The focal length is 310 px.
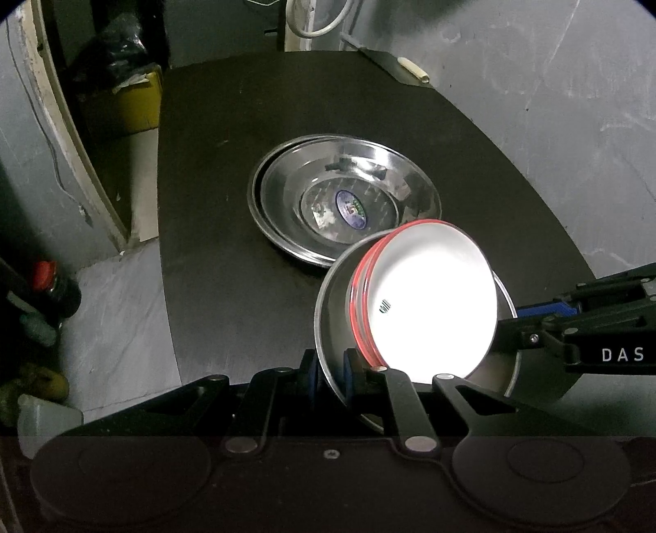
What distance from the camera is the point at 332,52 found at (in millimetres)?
511

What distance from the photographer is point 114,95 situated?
1.09 metres

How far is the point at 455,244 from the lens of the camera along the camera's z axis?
157mm

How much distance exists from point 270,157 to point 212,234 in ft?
0.29

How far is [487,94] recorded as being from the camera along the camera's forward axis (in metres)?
0.39

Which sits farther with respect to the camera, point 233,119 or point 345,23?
point 345,23

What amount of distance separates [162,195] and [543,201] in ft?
1.62

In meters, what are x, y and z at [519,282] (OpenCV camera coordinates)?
(0.196, 0.003, 0.275)

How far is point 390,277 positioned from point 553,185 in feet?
1.20

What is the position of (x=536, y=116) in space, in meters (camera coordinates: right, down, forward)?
(0.298, -0.238, 0.322)

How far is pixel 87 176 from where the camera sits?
711mm

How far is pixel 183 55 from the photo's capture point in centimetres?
82.3

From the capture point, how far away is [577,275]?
0.981 feet

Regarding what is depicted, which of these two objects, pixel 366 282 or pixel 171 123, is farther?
pixel 171 123

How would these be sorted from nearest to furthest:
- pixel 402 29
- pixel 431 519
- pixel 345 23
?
pixel 431 519 < pixel 402 29 < pixel 345 23

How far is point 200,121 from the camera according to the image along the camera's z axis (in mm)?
334

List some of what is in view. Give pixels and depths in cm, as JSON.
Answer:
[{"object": "tiled floor", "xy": [119, 312], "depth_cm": 93.2}, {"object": "grey wall", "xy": [554, 103], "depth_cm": 28.3}, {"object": "white red-rimmed bowl", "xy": [431, 304], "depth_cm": 16.3}, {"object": "black table", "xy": [213, 254], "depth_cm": 24.2}, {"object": "yellow box", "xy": [135, 103], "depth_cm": 120.6}]

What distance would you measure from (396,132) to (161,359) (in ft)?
3.12
